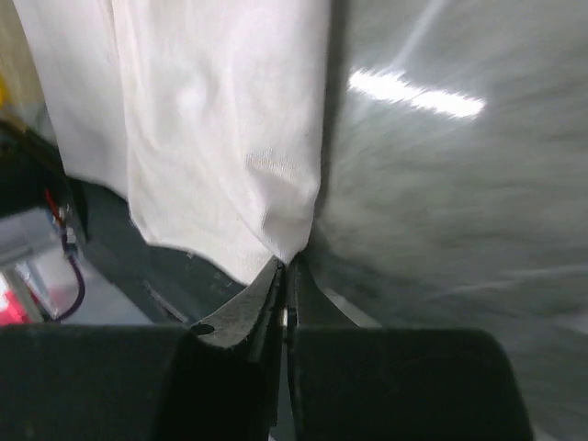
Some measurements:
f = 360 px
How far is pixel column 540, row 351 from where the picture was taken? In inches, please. 4.0 in
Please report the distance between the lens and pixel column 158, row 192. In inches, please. 8.0 in
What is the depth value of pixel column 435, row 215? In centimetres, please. 10.6 cm
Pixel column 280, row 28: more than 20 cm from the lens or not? no
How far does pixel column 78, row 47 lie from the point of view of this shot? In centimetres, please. 20.5 cm
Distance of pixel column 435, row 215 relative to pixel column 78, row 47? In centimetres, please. 21.8 cm
